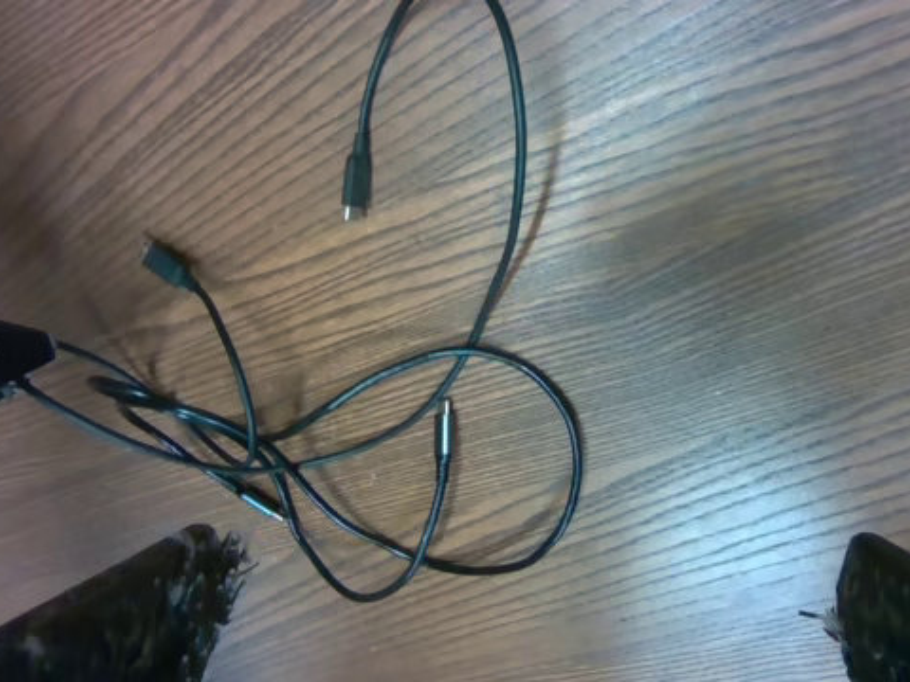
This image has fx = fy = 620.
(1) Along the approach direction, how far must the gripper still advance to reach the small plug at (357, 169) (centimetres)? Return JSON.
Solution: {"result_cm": 22.6}
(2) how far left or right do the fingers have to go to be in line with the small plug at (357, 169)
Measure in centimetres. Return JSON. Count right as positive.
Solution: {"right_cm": -9.0}
